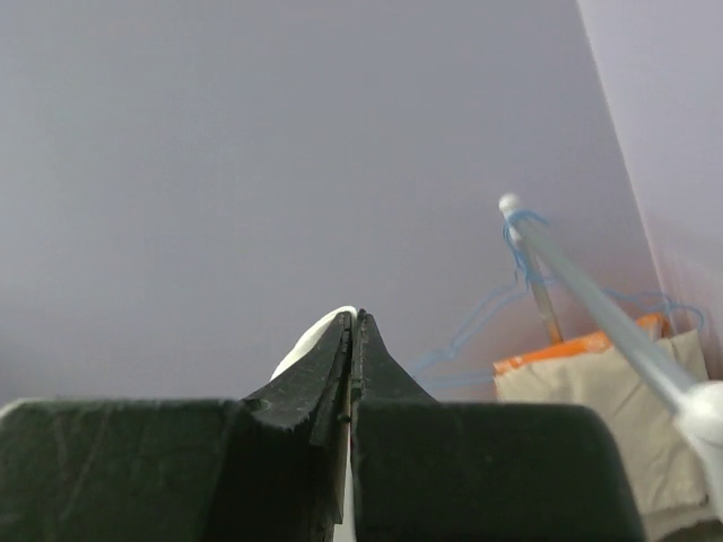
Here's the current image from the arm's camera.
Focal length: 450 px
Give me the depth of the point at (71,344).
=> 0.821 m
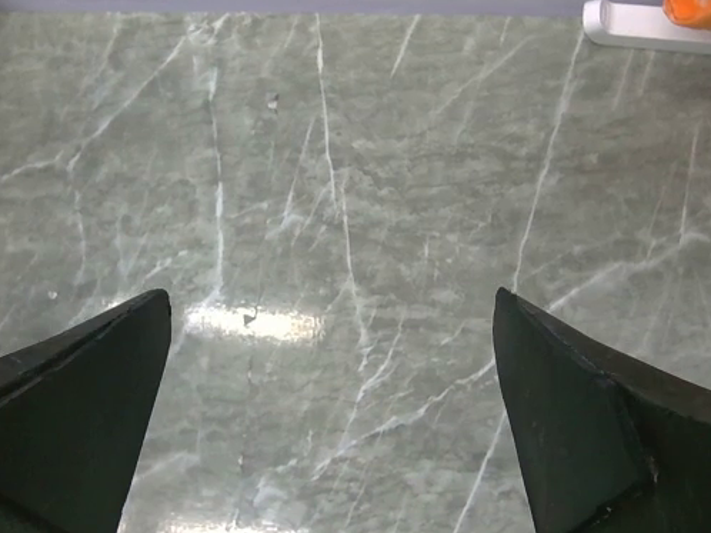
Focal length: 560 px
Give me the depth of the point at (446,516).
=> 0.431 m
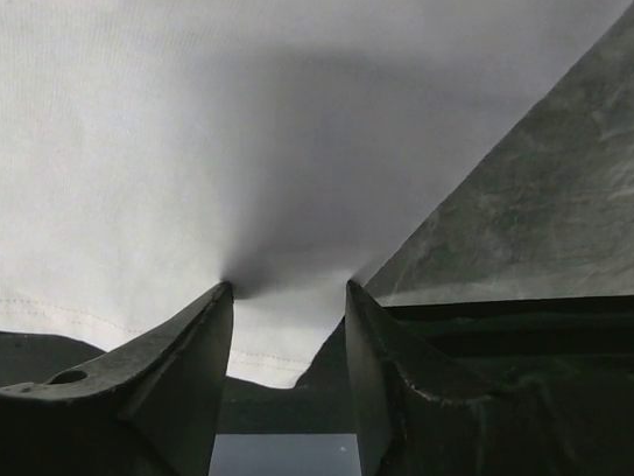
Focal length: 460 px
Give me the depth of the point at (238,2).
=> 0.081 m
